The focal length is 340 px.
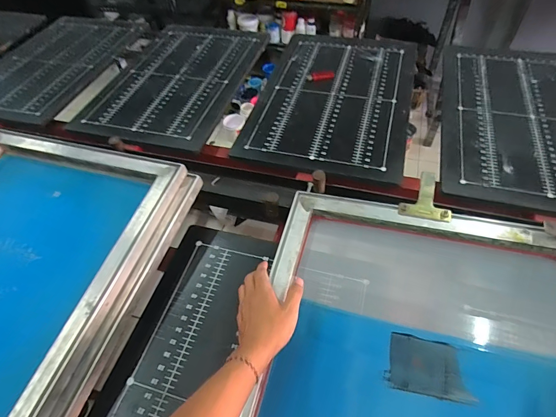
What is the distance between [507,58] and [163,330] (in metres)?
1.092

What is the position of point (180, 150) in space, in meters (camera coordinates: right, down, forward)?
(-0.235, -0.138, 0.809)

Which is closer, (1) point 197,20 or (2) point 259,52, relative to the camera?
(2) point 259,52

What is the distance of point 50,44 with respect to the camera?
1076mm

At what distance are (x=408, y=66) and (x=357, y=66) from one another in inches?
5.49

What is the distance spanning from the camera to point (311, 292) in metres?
0.555

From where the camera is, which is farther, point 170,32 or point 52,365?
point 170,32

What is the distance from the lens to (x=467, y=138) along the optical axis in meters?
0.760

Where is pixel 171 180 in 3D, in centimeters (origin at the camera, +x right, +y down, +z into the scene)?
(-19.1, -5.0, 60.2)

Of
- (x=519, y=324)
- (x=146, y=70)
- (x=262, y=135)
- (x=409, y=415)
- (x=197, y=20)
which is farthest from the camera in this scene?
(x=197, y=20)

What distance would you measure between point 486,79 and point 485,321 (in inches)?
25.99

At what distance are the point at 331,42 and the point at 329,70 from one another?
148 millimetres

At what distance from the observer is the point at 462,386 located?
1.462 feet

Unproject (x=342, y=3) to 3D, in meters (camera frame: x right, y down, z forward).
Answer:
(0.322, -1.029, 1.693)

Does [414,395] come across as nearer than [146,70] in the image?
Yes

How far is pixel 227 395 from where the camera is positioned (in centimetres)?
36.2

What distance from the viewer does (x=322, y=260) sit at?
1.920 feet

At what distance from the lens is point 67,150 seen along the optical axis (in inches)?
25.88

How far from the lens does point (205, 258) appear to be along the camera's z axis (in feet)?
2.057

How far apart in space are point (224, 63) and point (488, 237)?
82.8 centimetres

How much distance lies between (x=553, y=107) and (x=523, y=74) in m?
0.141

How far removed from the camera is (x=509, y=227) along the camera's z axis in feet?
1.751

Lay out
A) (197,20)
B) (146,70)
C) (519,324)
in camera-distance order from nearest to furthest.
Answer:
(519,324), (146,70), (197,20)
